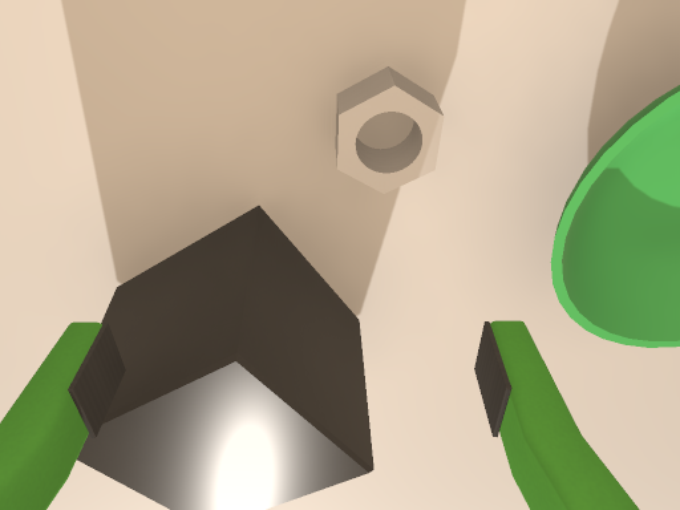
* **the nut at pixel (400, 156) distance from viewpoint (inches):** 5.5
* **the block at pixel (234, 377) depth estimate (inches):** 4.4
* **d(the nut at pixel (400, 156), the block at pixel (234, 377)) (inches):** 2.8
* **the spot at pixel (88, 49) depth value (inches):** 4.9
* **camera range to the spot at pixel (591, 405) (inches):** 9.0
